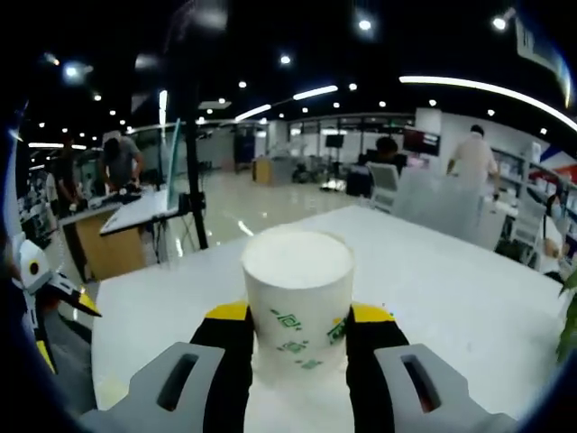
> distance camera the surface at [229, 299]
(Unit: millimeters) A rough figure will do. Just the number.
367
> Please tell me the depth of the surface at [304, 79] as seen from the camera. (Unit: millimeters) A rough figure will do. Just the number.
3475
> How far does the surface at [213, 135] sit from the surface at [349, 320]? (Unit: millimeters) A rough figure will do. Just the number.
6258
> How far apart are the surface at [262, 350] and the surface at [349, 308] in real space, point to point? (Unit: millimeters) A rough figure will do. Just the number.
56
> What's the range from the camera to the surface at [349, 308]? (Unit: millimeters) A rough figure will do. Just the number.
89
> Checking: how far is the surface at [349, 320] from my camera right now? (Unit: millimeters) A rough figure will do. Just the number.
90
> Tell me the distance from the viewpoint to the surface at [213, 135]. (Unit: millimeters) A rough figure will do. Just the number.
5108
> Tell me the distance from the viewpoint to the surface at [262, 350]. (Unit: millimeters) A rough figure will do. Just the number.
91
